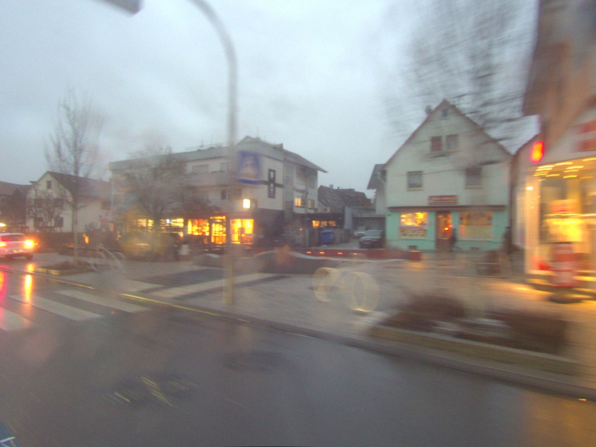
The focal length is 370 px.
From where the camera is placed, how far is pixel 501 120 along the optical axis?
5470mm

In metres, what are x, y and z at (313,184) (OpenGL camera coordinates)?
(2.08, 5.15, -51.51)

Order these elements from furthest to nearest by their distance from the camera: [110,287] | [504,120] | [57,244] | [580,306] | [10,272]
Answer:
1. [57,244]
2. [10,272]
3. [110,287]
4. [580,306]
5. [504,120]

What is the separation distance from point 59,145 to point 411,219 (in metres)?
23.9

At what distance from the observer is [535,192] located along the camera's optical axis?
989 centimetres

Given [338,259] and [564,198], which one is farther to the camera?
[338,259]

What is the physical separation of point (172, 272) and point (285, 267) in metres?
4.46

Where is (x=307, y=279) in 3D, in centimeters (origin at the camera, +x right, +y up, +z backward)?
(26, -164, -1117)

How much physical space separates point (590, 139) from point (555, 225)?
222 cm

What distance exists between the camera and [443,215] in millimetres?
29400

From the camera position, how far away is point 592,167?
9.37 m

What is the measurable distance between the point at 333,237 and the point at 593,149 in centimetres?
2964

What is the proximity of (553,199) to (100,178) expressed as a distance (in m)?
15.0

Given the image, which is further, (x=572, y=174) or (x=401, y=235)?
(x=401, y=235)

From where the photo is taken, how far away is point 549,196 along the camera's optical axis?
9654 mm

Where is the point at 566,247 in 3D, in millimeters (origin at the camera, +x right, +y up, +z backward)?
(6256, -557, -9175)

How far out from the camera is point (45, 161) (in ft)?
44.1

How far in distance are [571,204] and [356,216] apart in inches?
1718

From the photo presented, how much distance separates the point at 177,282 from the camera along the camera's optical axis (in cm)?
1071

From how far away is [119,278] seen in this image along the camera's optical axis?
11966 millimetres

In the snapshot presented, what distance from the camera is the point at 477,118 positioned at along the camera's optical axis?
5549mm

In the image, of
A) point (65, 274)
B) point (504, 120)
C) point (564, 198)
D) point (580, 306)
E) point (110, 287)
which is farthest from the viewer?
point (65, 274)
